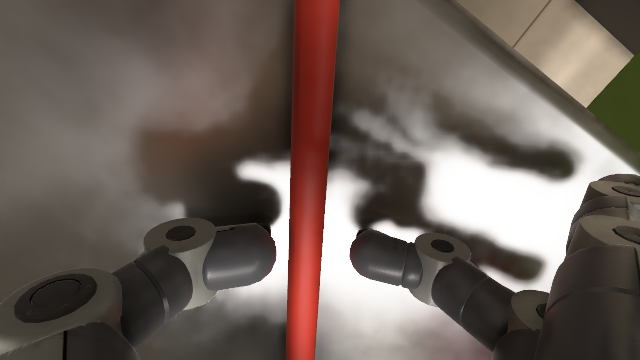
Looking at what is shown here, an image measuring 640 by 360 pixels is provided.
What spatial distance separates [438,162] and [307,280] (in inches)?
3.12

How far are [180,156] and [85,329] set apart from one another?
78 mm

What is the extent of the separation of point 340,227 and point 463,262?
0.06m

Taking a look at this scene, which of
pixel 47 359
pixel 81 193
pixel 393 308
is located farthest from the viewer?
pixel 393 308

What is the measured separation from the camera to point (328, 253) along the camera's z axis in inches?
6.35

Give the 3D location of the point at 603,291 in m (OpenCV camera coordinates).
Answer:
(0.053, 0.021, 0.061)

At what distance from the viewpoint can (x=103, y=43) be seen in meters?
0.12

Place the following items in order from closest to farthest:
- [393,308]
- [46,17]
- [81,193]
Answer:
[46,17]
[81,193]
[393,308]

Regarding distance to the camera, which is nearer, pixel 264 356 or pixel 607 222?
pixel 607 222

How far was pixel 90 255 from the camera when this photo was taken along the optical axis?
0.16 meters

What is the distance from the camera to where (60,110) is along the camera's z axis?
0.435 feet

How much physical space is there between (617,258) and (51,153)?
0.634 ft

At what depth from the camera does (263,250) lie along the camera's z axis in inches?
4.99

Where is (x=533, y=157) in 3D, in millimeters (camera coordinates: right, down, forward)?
(95, -10, 145)

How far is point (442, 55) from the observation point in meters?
0.13

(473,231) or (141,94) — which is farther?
(473,231)

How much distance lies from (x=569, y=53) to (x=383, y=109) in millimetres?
1182

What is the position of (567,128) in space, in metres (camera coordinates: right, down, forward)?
(0.107, -0.022, 0.140)

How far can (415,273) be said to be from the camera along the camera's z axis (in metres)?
0.12

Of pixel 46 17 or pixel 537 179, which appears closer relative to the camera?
pixel 46 17

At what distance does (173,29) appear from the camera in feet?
0.40

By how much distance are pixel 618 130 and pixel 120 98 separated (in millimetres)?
996

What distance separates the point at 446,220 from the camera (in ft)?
0.51
